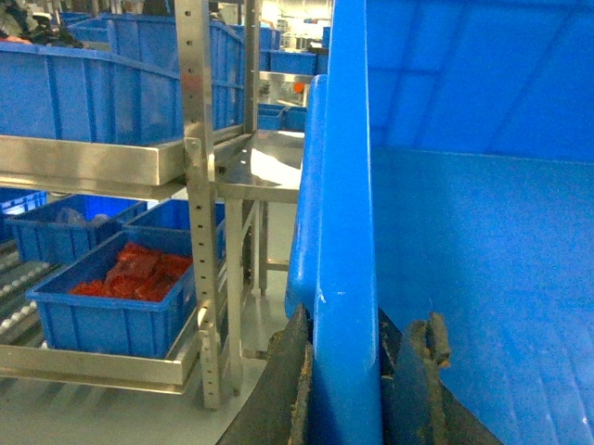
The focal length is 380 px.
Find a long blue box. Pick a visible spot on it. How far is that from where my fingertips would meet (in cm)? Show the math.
Where the fingertips would meet: pixel (340, 315), depth ~ 10.0 cm
Long blue box: pixel (96, 96), depth ~ 67.3 cm
Forward = object depth - fingertip depth = 67.3 - 10.0 = 57.3 cm
Right of the fingertips ~ -38.9 cm
Down from the fingertips ~ -26.5 cm
Total distance = sqrt(forward**2 + right**2 + down**2) = sqrt(57.3**2 + (-38.9)**2 + (-26.5)**2) = 74.2 cm
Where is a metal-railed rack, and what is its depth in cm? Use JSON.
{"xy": [72, 167], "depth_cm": 69.6}
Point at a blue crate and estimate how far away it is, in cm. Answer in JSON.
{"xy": [102, 324], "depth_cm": 95.1}
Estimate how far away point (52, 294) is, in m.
0.931
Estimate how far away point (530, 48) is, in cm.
22.8
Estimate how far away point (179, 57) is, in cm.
74.2
